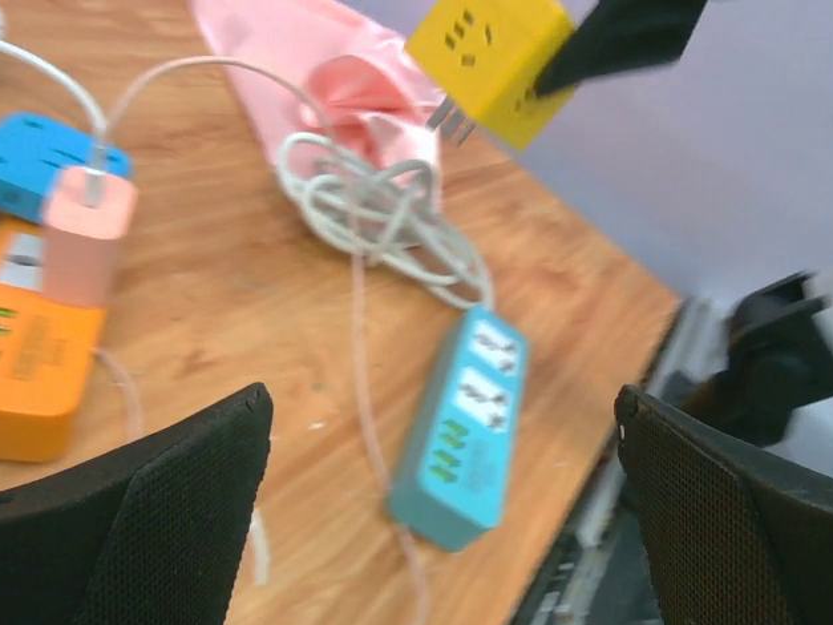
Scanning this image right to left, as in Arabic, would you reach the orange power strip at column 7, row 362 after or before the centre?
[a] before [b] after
[b]
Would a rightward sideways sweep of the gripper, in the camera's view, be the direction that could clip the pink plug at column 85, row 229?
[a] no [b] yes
[a]
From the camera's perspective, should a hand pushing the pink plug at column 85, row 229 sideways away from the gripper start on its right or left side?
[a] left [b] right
[b]
